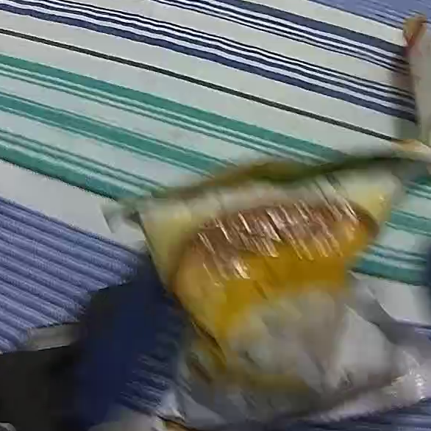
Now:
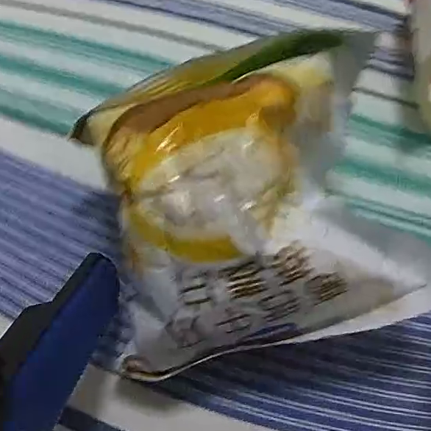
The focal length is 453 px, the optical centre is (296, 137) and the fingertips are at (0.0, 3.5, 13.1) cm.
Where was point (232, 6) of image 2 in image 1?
[232, 39]
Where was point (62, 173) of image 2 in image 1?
[74, 224]
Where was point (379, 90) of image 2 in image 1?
[379, 131]
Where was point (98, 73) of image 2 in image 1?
[102, 116]
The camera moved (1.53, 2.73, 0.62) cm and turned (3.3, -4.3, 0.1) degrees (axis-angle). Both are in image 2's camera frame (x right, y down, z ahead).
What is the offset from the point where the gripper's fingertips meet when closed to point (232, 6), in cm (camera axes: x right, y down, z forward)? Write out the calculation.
Match in image 1: (232, 39)
Lens distortion: small
With the camera's turn undone = (232, 39) rotated by (-3.3, 4.3, -0.1) degrees = (267, 67)
Parallax in y = 67 - 6 = 61 px
Pixels from centre = 67 - 137 = -70 px
Depth = (focal length · move down - pixels from centre · move ahead) / parallax = (453 · 2.73 - (-70) · 0.62) / 61 = (1236.69 - (-43.4)) / 61 = 1280.09 / 61 = 21.0 cm
Right of the camera ≈ -3.1 cm
Down from the camera ≈ -6.3 cm
Offset = (right, down, depth) - fingertips = (-3.1, -6.3, 21.0) - (0.0, 3.5, 13.1) = (-3.1, -9.8, 7.9) cm
If I closed now, would that point be between the fingertips? no
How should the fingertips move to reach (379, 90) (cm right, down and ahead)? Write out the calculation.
Match in image 1: (379, 131)
Lens distortion: small
With the camera's turn undone = (379, 131) rotated by (-3.3, 4.3, -0.1) degrees = (415, 157)
Parallax in y = 157 - 90 = 67 px
Pixels from centre = 157 - 137 = 20 px
Depth = (focal length · move down - pixels from centre · move ahead) / parallax = (453 · 2.73 - 20 · 0.62) / 67 = (1236.69 - 12.4) / 67 = 1224.29 / 67 = 18.3 cm
Right of the camera = (x - centre x) · depth / focal length = (379 - 296) · 18.3 / 453 = 3.4 cm
Down from the camera = (y - centre y) · depth / focal length = (90 - 137) · 18.3 / 453 = -1.9 cm
Offset = (right, down, depth) - fingertips = (3.4, -1.9, 18.3) - (0.0, 3.5, 13.1) = (3.4, -5.4, 5.2) cm
If I closed now, would that point be between the fingertips? no
